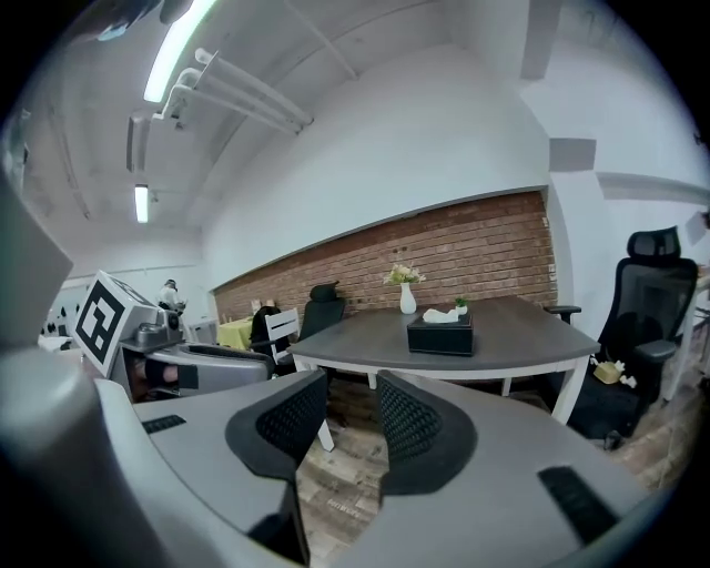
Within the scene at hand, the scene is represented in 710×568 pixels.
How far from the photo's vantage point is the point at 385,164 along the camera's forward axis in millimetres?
1048

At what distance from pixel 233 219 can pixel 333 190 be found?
76.58 inches

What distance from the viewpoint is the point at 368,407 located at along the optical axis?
1170mm

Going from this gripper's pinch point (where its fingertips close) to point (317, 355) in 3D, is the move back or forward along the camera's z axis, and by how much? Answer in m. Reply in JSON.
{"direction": "forward", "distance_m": 0.571}

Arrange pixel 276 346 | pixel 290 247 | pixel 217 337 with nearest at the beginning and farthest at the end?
pixel 276 346 → pixel 290 247 → pixel 217 337

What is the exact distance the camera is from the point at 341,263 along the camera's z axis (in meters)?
1.486

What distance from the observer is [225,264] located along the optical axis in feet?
8.043

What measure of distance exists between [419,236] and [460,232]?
11.39 inches

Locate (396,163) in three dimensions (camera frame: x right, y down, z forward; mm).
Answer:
(311, -894, 1009)

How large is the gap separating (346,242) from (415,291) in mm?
712

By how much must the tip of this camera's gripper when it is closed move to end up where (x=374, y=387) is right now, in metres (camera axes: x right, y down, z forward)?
(0.203, 0.850, 1.288)

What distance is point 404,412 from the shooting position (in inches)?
2.98

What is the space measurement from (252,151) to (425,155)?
2333 millimetres

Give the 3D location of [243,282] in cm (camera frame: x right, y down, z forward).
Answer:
(-176.6, -10.8, 242.1)

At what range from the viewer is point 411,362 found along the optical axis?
0.481 m

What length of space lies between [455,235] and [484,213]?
0.256 metres

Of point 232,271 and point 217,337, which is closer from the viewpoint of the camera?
point 217,337

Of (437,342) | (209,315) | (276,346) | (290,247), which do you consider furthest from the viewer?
(209,315)

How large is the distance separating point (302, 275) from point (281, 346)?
2.512 ft

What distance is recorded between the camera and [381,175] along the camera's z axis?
1078mm

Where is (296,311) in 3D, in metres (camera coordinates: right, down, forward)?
(-0.583, 0.231, 1.676)

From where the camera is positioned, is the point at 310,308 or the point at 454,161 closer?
the point at 454,161

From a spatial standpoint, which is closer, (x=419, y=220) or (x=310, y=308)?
(x=419, y=220)

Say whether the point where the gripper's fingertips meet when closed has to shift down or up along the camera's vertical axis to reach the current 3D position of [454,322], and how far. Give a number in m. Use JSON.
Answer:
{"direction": "down", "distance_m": 0.052}

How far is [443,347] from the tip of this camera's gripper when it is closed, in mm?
474

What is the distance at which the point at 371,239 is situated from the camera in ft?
4.333

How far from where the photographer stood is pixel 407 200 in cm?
102.2
